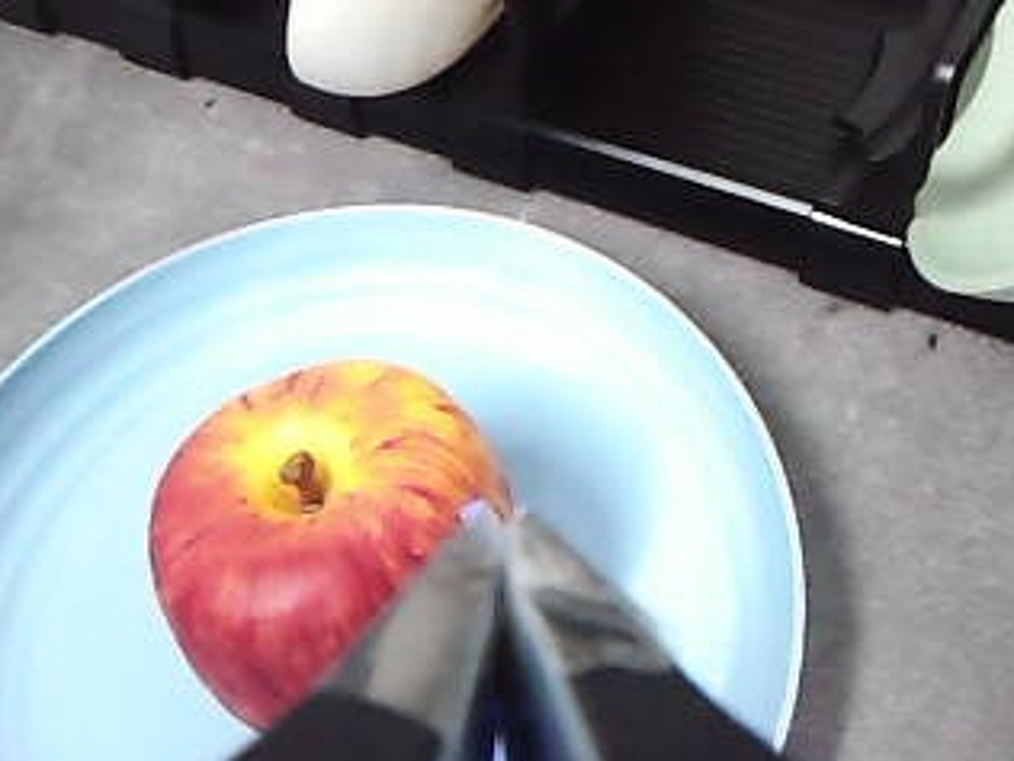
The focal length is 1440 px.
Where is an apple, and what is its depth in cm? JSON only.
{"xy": [325, 483], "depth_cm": 26.5}
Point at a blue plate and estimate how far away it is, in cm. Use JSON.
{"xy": [24, 691], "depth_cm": 31.7}
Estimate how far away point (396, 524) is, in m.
0.25
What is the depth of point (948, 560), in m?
0.31
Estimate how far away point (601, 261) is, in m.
0.34
